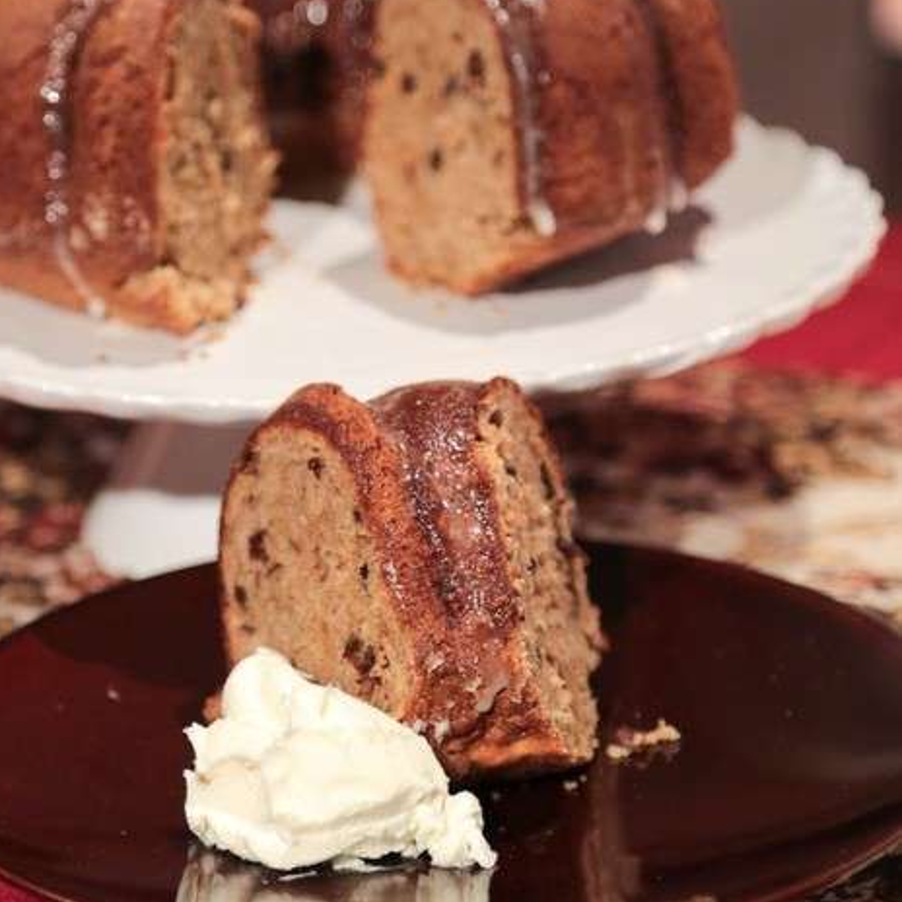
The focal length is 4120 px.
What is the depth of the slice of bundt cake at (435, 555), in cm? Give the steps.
Edges: (455, 383), (455, 778)
Real span ≈ 8.1 cm
Apparent span = 778 - 383 = 395 px
Depth = focal length · real span / apparent span = 4120 · 8.1 / 395 = 84.5 cm
